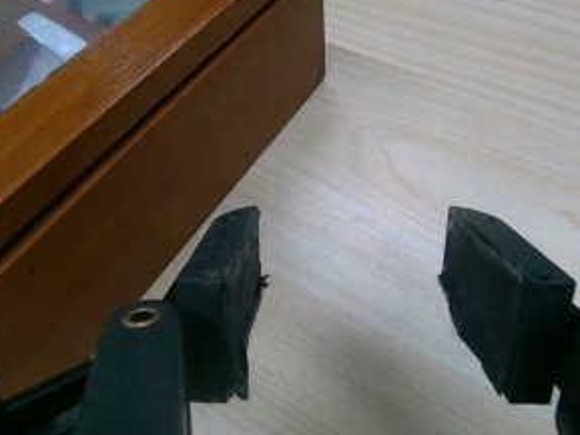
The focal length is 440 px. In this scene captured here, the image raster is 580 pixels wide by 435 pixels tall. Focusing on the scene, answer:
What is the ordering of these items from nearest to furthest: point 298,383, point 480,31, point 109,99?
point 109,99, point 298,383, point 480,31

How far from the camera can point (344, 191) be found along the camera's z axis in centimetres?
16.2

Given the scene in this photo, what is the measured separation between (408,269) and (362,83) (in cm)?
9.1

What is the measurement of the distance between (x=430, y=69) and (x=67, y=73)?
0.479 ft

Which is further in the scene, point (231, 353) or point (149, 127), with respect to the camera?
point (149, 127)

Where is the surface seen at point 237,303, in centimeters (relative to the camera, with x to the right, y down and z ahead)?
(-0.9, 1.5, 7.6)

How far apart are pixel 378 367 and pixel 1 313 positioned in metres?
0.098

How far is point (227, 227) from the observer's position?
87mm

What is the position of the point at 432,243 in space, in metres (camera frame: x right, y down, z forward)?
(0.049, 0.009, 0.147)

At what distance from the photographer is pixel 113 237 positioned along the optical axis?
12.3 cm

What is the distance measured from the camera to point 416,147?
16.9 centimetres

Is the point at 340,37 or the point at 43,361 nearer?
the point at 43,361

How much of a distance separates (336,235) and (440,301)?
4.1 cm

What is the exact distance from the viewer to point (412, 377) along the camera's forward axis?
125mm

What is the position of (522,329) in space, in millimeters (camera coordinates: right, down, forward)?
(38, 18, 69)

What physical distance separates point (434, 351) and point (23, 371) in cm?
11.2

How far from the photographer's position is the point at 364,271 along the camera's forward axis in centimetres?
14.5

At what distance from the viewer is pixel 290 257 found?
0.492 ft

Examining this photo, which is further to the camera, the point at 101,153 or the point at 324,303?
the point at 324,303

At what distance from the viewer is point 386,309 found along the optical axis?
0.450ft

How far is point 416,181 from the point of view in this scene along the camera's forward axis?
0.528 ft

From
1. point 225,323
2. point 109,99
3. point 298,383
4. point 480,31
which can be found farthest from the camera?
point 480,31

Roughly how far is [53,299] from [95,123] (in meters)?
0.046
